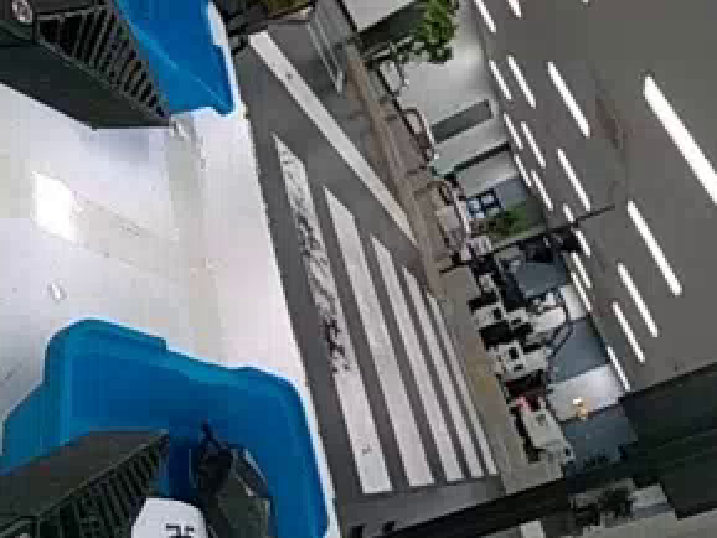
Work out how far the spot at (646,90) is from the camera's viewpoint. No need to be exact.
4.6 m
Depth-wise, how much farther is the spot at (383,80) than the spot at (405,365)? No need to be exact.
4.3 m
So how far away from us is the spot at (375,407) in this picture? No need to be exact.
3.2 m
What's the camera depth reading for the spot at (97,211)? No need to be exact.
0.4 m
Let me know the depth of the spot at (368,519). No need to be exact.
2.5 m
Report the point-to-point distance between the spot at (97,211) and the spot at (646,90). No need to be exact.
5.2 m
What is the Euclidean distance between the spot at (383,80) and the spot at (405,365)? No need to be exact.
5.7 m
